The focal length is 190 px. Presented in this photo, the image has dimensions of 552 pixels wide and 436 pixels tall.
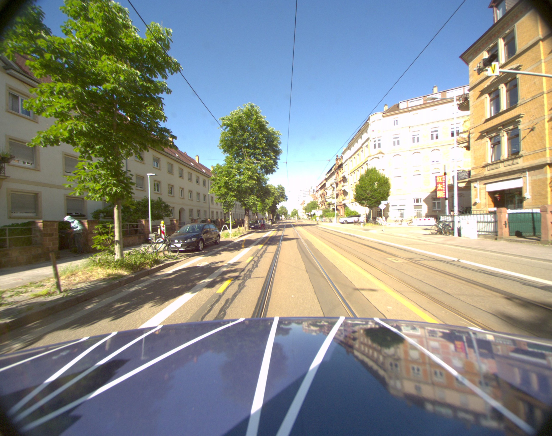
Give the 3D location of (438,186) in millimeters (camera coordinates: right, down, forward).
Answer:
(11507, -2383, 13791)

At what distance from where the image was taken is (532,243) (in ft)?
28.4

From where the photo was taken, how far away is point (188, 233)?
11796 millimetres

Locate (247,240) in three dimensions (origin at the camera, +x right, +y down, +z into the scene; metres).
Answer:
(-2.34, 1.62, 15.54)

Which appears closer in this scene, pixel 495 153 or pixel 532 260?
pixel 532 260

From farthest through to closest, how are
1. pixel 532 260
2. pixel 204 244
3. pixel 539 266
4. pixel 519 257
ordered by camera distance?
pixel 204 244 → pixel 519 257 → pixel 532 260 → pixel 539 266

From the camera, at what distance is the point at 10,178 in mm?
10835

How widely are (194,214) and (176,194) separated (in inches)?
232

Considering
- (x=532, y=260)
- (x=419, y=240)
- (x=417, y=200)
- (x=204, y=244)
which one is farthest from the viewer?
(x=417, y=200)

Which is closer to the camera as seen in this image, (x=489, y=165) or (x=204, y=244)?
(x=204, y=244)

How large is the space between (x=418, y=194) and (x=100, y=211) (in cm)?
4185

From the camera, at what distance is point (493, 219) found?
9.93 meters

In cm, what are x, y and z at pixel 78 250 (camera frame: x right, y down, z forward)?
(-870, 134, 848)

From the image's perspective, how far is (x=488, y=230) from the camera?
403 inches

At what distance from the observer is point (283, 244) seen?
41.1ft

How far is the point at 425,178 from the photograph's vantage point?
32.6 meters

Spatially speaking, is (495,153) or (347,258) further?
(495,153)

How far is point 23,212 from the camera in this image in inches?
453

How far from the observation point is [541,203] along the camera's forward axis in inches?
493

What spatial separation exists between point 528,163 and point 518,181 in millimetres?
1274

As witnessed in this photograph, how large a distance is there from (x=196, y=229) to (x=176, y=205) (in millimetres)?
16999

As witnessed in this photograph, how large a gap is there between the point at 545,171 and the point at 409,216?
22.3 metres

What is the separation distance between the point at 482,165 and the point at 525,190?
3.86m
